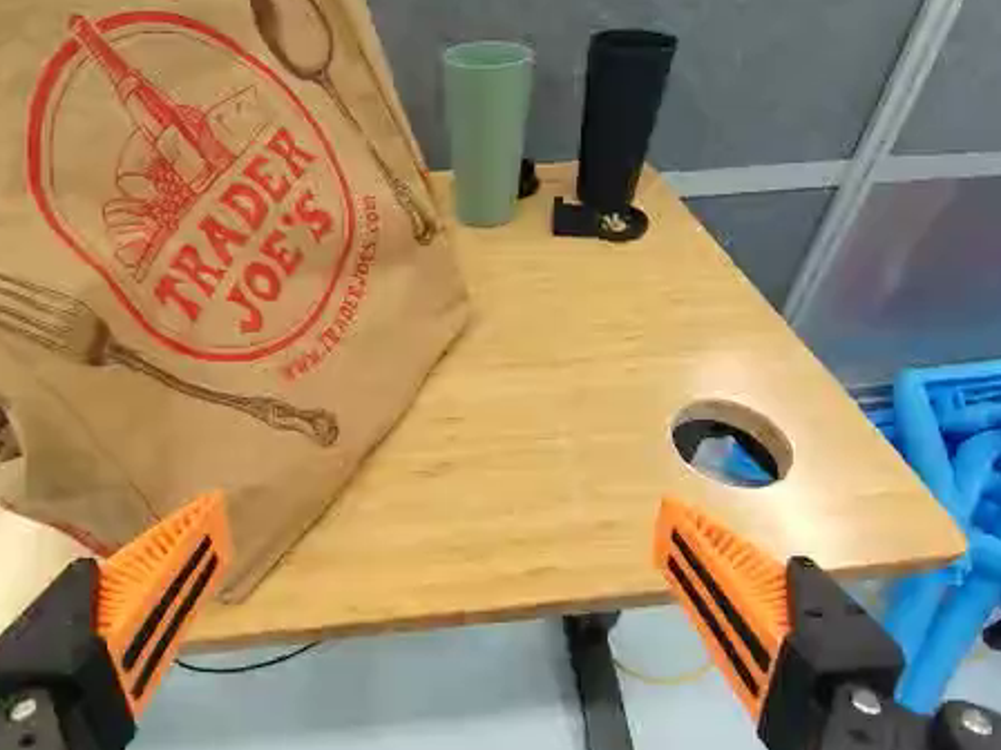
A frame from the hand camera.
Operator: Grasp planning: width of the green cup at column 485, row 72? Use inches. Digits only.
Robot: 3.1
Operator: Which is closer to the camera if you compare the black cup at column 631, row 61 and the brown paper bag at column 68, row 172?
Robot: brown paper bag
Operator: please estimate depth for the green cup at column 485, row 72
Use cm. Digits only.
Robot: 52.5
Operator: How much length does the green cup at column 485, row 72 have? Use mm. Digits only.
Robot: 207
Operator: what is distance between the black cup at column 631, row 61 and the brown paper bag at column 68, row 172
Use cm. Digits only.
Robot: 54.3
